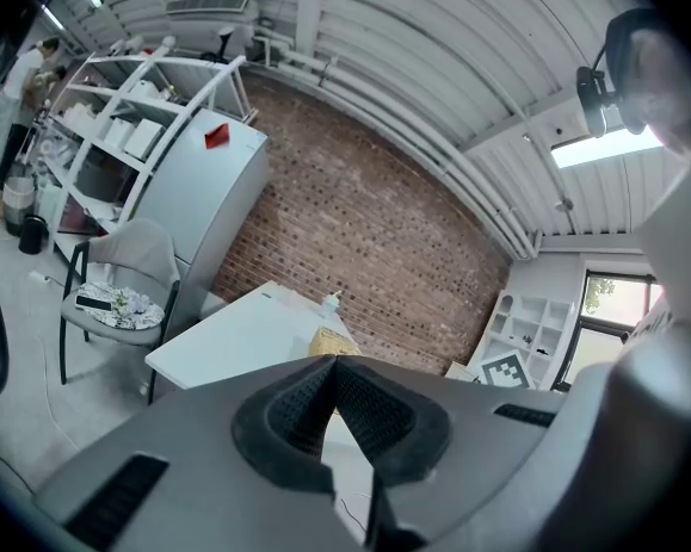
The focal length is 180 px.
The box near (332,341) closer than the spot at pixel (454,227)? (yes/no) Yes
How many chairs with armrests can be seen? There is one chair with armrests.
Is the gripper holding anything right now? No, its fingers look closed with nothing clearly held between them.
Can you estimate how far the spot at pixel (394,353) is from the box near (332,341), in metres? 1.6 meters
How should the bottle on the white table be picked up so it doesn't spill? Grip its body gently, keeping it upright.
